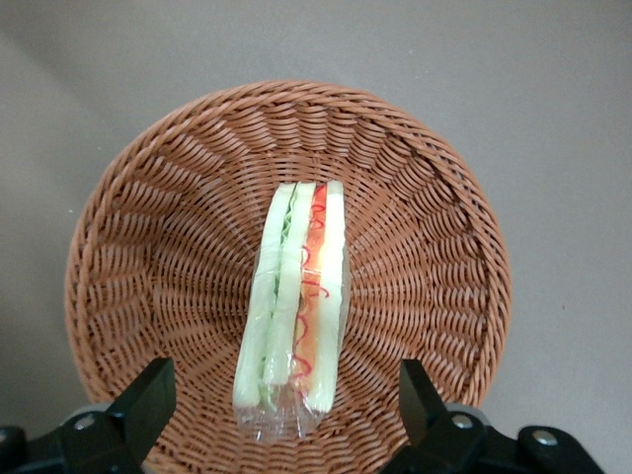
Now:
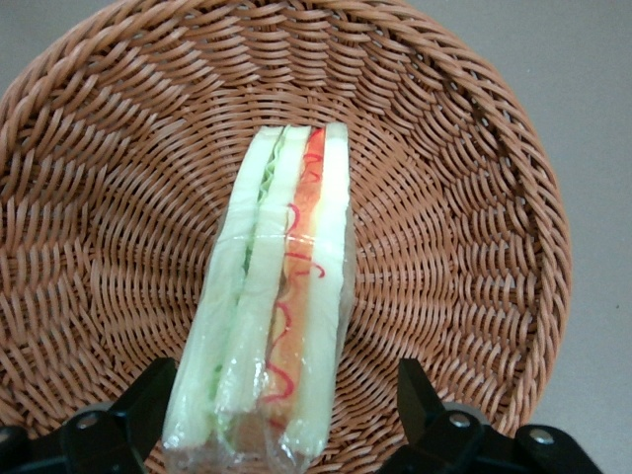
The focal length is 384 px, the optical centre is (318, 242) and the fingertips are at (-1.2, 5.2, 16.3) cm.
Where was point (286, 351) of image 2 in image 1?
[305, 347]
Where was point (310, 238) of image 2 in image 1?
[318, 270]
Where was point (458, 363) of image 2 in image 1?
[435, 355]
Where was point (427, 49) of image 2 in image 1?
[397, 131]
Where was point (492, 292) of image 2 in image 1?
[457, 300]
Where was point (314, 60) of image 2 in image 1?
[316, 134]
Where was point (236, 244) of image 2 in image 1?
[269, 277]
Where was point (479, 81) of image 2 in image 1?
[437, 151]
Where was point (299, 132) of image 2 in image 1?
[307, 188]
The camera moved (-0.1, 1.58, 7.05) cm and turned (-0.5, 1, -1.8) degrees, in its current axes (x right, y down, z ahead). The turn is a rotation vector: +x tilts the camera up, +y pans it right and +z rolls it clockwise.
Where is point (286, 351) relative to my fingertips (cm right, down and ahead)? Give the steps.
In image 1: (305, 347)
Lens distortion: small
Corrected for the turn = (305, 347) rotated by (0.5, -1, 1.8) degrees = (295, 343)
Disparity in x = 295 - 286 = 9 px, too small to triangulate
Depth by eye ≈ 12.3 cm
Right of the camera = (x - centre x) * depth / focal length = (286 - 318) * 12.3 / 384 = -1.0 cm
Down from the camera = (y - centre y) * depth / focal length = (351 - 242) * 12.3 / 384 = 3.5 cm
From the fingertips = (right, down, depth) - fingertips = (-1.0, 3.5, 12.3) - (-1.2, 5.2, 16.3) = (0.2, -1.7, -4.0) cm
If I closed now, would that point be between the fingertips? no
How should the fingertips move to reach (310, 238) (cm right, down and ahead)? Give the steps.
In image 1: (318, 270)
Lens distortion: small
Corrected for the turn = (318, 270) rotated by (0.5, -1, 1.8) degrees = (310, 267)
Disparity in y = 267 - 238 = 29 px
Pixels from centre = 267 - 242 = 25 px
Depth = (focal length * move down - pixels from centre * move ahead) / disparity = (384 * 1.58 - 25 * 7.05) / 29 = (606.72 - 176.25) / 29 = 430.47 / 29 = 14.8 cm
Right of the camera = (x - centre x) * depth / focal length = (310 - 318) * 14.8 / 384 = -0.3 cm
Down from the camera = (y - centre y) * depth / focal length = (238 - 242) * 14.8 / 384 = -0.2 cm
From the fingertips = (right, down, depth) - fingertips = (-0.3, -0.2, 14.8) - (-1.2, 5.2, 16.3) = (0.9, -5.4, -1.5) cm
If I closed now, would that point be between the fingertips? no
